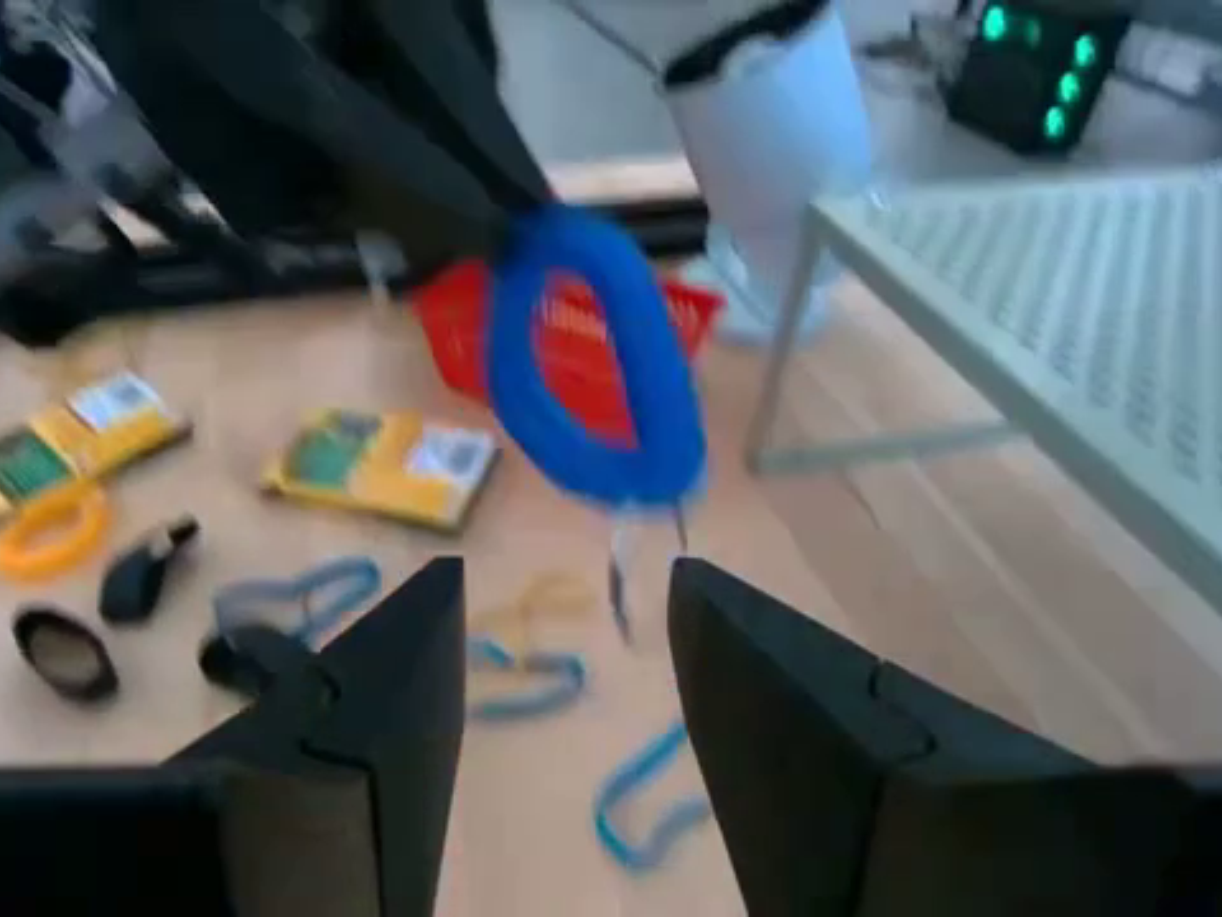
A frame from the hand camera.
- Sanity check: how long is the small blue plastic strip near [568, 243] really (inches)? A rough figure will do. Say it as you would aloud.
- Two inches.
- Tell me if the small blue plastic strip near [568, 243] is wider than 2.5 inches. Return a boolean.
- False
